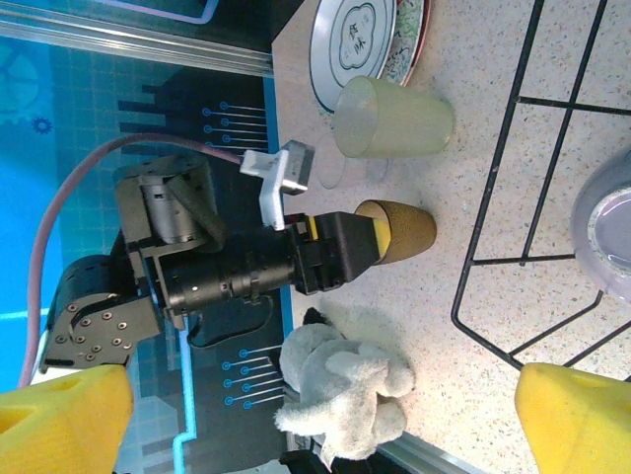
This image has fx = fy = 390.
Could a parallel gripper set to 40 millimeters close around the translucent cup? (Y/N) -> N.
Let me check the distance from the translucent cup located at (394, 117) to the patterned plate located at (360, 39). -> The estimated distance from the patterned plate to the translucent cup is 218 millimeters.
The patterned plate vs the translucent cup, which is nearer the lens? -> For the patterned plate versus the translucent cup, closer to the camera is the translucent cup.
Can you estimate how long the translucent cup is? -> In real life, the translucent cup is about 132 millimeters long.
